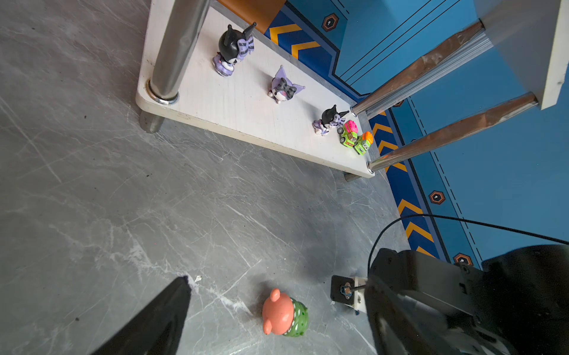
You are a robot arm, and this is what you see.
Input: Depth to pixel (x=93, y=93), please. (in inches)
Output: Pixel (x=93, y=93) sits about 8.8 in away.
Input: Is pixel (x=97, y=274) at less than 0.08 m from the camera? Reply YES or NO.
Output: NO.
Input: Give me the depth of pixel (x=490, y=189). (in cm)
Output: Approximately 60.4 cm.
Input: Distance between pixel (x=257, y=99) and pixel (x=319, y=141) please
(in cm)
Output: Around 14.3 cm, point to point.
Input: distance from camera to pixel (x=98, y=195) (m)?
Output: That's 0.197 m.
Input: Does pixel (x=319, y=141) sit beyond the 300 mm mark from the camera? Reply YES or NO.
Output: YES.
